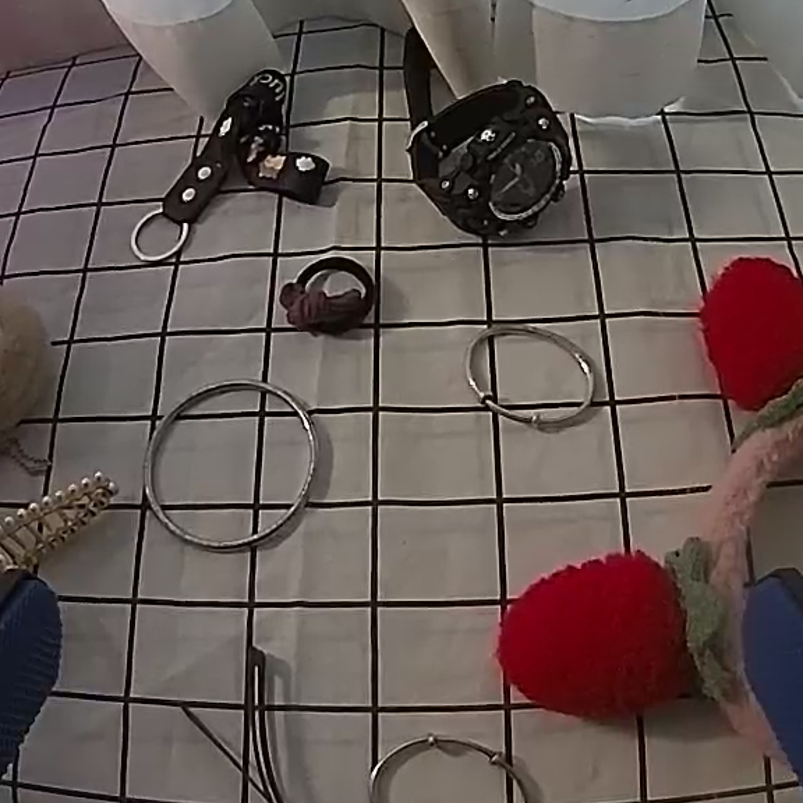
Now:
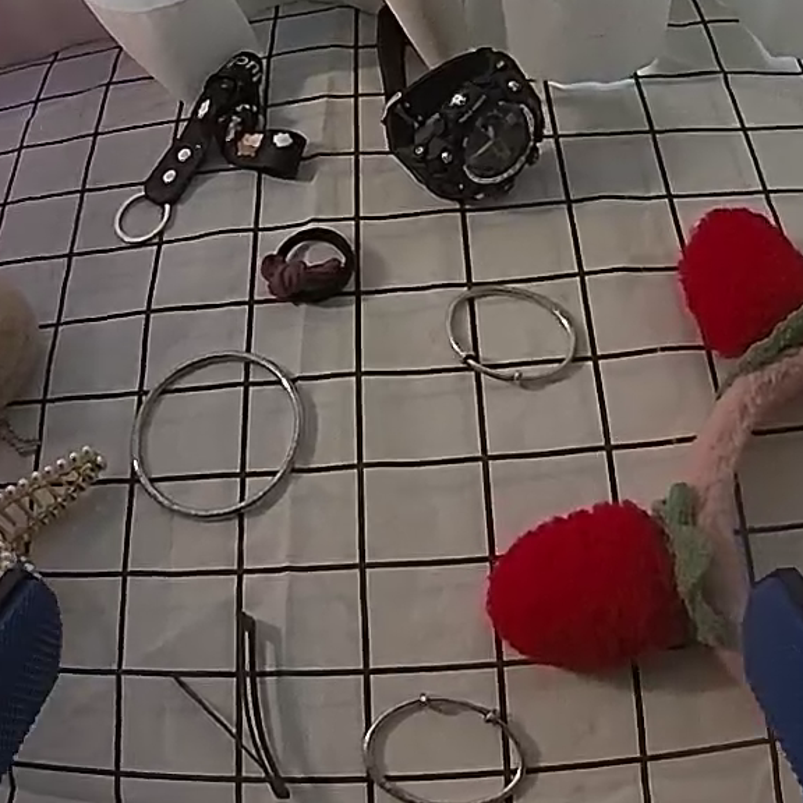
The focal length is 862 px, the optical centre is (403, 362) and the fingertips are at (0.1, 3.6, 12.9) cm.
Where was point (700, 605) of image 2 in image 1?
[709, 661]
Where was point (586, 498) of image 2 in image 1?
[599, 547]
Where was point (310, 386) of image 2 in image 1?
[326, 419]
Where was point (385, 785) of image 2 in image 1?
out of view
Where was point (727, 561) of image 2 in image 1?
[735, 616]
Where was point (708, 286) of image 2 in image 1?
[729, 335]
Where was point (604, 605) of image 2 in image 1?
[614, 656]
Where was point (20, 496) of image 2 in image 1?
[30, 520]
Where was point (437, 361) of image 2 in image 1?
[454, 400]
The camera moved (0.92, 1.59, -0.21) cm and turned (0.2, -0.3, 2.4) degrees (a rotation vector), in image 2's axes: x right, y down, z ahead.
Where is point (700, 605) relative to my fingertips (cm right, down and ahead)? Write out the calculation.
In image 1: (709, 661)
Lens distortion: too large to triangulate
Estimated depth ≈ 25.6 cm
Right of the camera ≈ 9.5 cm
Down from the camera ≈ 7.8 cm
From the fingertips = (right, down, depth) - fingertips = (9.5, 7.8, 25.6) - (0.1, 3.6, 12.9) = (9.4, 4.2, 12.7) cm
Between the fingers? no
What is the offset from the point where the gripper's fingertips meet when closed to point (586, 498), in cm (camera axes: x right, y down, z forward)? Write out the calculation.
In image 1: (599, 547)
Lens distortion: too large to triangulate
Estimated depth ≈ 31.3 cm
Right of the camera ≈ 6.8 cm
Down from the camera ≈ 5.1 cm
From the fingertips = (right, down, depth) - fingertips = (6.8, 5.1, 31.3) - (0.1, 3.6, 12.9) = (6.7, 1.5, 18.4) cm
Between the fingers? no
